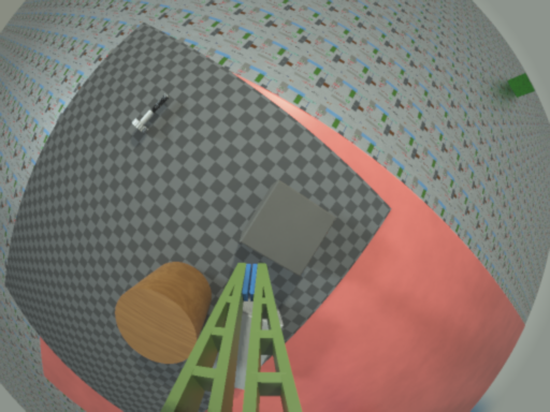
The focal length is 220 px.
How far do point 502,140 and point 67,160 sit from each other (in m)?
2.392

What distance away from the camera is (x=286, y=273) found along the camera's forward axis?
16.7 cm

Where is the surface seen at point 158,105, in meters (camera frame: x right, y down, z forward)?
(-0.094, -0.081, 0.145)

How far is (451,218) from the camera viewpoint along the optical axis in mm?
942

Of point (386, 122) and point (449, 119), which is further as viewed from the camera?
point (449, 119)

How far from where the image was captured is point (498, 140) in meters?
1.040

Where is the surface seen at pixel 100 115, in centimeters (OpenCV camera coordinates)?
(-16.5, -8.6, 14.5)

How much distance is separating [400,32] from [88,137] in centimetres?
162.7

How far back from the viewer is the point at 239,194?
16.2cm

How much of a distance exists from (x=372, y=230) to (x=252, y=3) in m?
1.283

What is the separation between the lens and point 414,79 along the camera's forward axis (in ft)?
2.983

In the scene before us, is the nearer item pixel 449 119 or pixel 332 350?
pixel 332 350

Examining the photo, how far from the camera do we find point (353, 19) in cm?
86.5

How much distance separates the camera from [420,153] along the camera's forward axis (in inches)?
35.71

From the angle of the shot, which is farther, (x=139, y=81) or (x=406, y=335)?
(x=406, y=335)

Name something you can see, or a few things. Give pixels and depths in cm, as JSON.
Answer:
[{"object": "bolt", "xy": [149, 115], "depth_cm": 14.4}, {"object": "block", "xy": [287, 227], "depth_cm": 12.4}, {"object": "cylinder", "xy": [164, 312], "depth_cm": 9.9}]

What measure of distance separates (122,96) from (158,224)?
12.7cm

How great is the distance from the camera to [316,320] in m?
0.173
